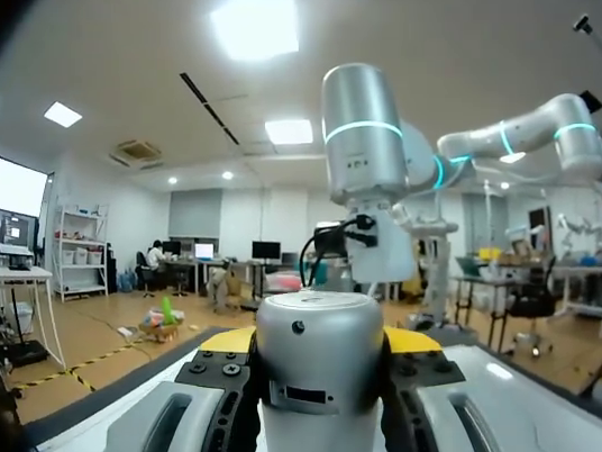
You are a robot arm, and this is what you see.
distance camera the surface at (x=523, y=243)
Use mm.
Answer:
roughly 2575 mm
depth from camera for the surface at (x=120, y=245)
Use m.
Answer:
roughly 3.995 m
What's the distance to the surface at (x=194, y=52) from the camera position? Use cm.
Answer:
roughly 155.4 cm
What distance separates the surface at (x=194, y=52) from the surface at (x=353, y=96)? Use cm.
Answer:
roughly 217.3 cm
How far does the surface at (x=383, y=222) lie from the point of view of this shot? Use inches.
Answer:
roughly 9.4 in
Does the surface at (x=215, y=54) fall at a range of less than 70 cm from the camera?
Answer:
nope
